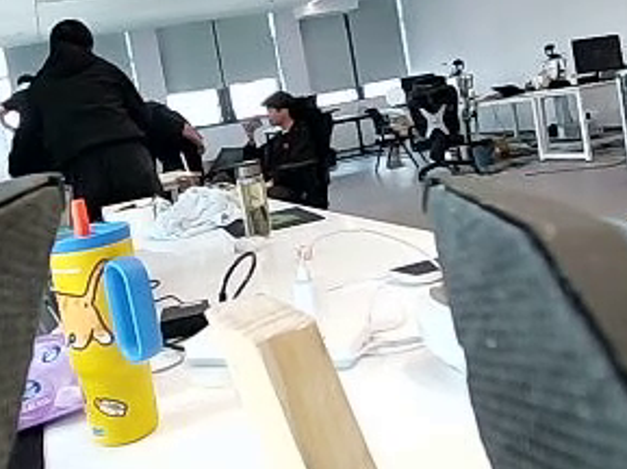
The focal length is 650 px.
What distance is the yellow bottle from the camera at in centimetres? Spell it out.
sixty-two centimetres
Looking at this picture, how long is the yellow bottle in centimetres? Spell it out.
twenty-one centimetres
